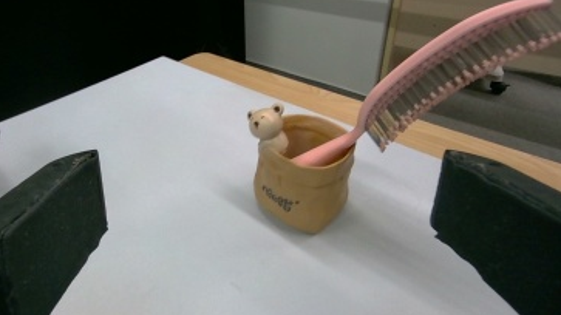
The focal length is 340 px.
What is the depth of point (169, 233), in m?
0.30
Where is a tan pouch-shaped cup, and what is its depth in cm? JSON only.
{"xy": [300, 192], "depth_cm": 26.2}
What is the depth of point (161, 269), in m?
0.27
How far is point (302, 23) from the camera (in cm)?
156.5
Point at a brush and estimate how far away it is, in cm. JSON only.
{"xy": [512, 30], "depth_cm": 17.1}
